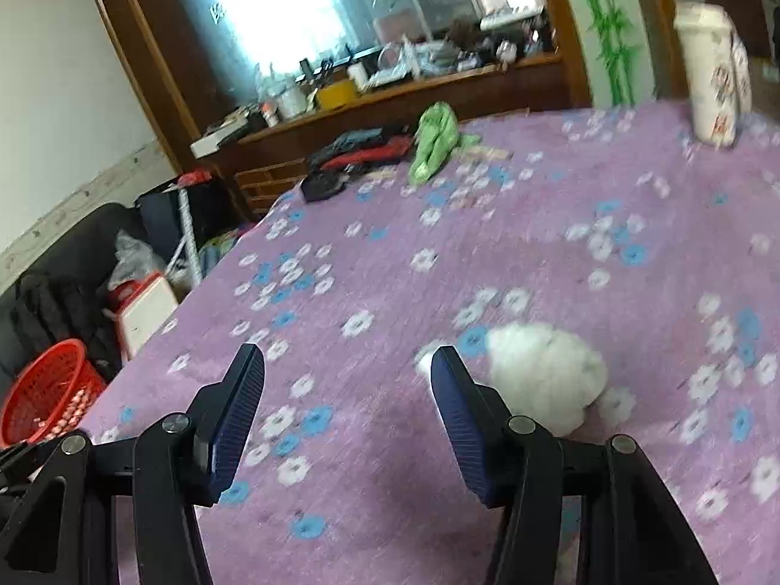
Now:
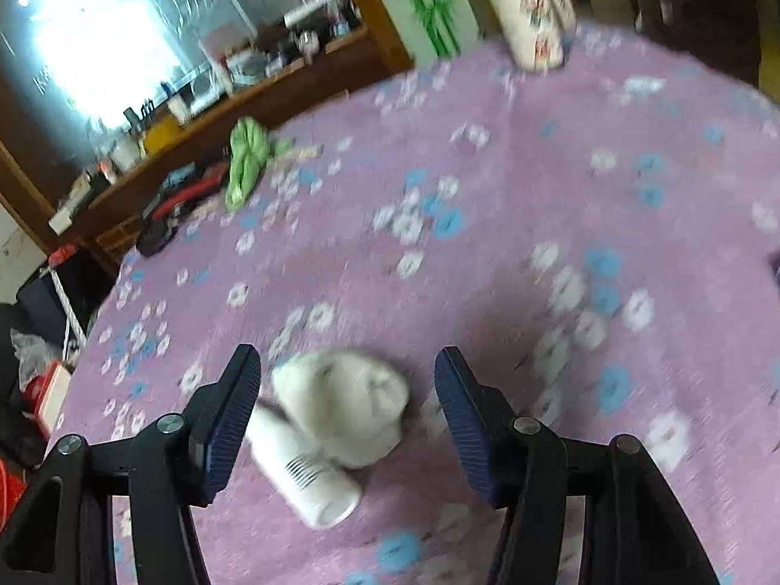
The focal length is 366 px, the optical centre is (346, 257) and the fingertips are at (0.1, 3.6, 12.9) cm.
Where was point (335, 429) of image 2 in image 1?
[549, 394]
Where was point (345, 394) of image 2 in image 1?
[563, 367]
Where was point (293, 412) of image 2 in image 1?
[506, 372]
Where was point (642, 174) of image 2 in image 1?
out of view
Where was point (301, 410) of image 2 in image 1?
[518, 370]
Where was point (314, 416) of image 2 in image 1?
[530, 378]
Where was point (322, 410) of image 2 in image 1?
[540, 375]
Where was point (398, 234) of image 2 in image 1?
[592, 251]
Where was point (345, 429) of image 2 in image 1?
[558, 397]
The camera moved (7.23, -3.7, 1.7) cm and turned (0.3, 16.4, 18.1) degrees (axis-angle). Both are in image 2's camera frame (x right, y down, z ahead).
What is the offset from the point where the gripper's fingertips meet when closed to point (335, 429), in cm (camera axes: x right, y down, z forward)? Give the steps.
In image 1: (549, 394)
Lens distortion: too large to triangulate
Estimated depth ≈ 15.5 cm
Right of the camera ≈ -0.5 cm
Down from the camera ≈ 7.9 cm
Offset = (right, down, depth) − fingertips = (-0.5, 7.9, 15.5) − (0.1, 3.6, 12.9) = (-0.6, 4.3, 2.6) cm
Would closing now pinch that exact spot? no
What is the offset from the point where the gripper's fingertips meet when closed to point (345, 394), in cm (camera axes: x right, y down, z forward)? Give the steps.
In image 1: (563, 367)
Lens distortion: too large to triangulate
Estimated depth ≈ 15.8 cm
Right of the camera ≈ 0.0 cm
Down from the camera ≈ 6.2 cm
Offset = (right, down, depth) − fingertips = (0.0, 6.2, 15.8) − (0.1, 3.6, 12.9) = (-0.1, 2.6, 2.9) cm
Would closing now pinch that exact spot? no
